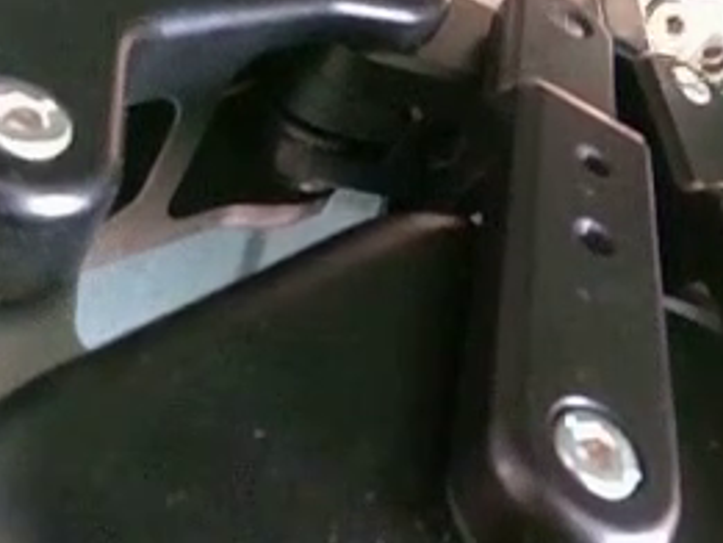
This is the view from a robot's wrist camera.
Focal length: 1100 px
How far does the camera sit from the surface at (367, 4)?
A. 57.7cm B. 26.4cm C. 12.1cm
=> C. 12.1cm
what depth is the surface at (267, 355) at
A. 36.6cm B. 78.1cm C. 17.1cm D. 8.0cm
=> D. 8.0cm
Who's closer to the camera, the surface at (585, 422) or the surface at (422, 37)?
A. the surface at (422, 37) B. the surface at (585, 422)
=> B. the surface at (585, 422)
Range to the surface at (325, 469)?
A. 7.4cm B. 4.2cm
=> A. 7.4cm
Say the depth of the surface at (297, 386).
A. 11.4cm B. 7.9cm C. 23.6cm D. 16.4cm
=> B. 7.9cm
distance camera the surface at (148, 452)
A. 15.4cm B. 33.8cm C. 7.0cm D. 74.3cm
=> C. 7.0cm
